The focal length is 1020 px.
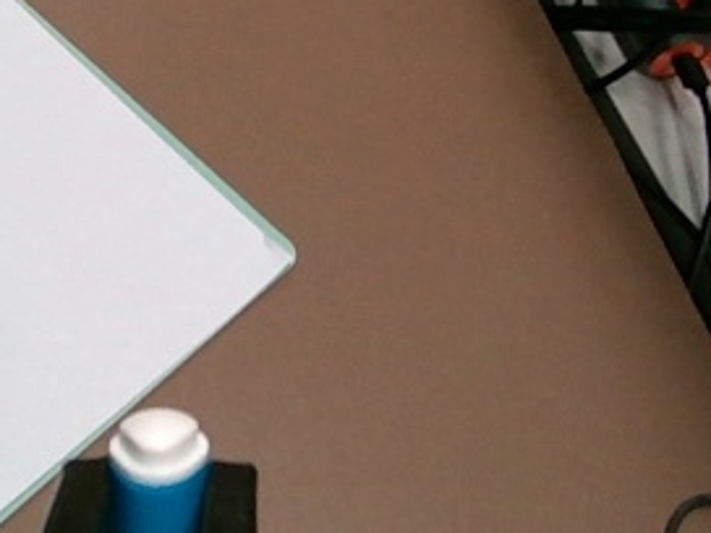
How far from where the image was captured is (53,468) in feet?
1.270

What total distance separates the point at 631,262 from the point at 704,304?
0.132ft

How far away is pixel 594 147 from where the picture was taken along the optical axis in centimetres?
52.1

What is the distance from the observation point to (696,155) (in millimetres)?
542

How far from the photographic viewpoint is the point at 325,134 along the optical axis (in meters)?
0.491

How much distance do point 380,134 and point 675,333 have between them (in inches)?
6.37

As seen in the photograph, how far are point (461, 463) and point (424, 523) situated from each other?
0.099ft

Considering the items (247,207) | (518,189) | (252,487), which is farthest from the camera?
(518,189)

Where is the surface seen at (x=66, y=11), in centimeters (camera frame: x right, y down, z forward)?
(-14.7, -13.0, 49.4)

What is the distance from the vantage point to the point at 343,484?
16.24 inches

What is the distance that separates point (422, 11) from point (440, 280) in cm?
16.3

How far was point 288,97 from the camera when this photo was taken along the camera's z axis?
497 mm

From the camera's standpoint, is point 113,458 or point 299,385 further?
point 299,385

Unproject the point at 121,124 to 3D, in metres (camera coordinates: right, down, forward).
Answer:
(-0.111, -0.067, 0.468)

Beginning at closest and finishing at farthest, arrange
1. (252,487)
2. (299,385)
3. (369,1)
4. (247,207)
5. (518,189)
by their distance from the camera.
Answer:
1. (252,487)
2. (299,385)
3. (247,207)
4. (518,189)
5. (369,1)

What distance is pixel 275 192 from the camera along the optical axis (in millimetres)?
469

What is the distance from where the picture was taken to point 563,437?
44.3cm

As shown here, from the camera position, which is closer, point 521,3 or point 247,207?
point 247,207

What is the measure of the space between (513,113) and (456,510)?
8.13 inches

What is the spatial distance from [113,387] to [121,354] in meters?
0.015

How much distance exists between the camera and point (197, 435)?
15.8 centimetres

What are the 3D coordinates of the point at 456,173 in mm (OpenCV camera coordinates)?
(48, -45, 496)

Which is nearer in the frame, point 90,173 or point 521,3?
point 90,173
